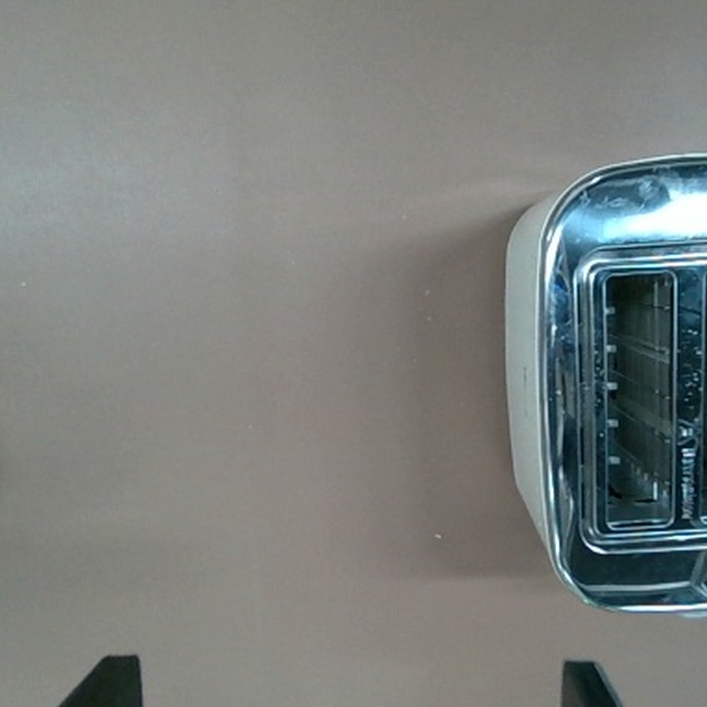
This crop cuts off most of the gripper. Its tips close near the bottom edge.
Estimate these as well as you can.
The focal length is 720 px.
Question: What planar nudge makes the fingers point straight at the toaster seen at x=678, y=375?
Answer: Right by 15.7 cm and up by 5.6 cm.

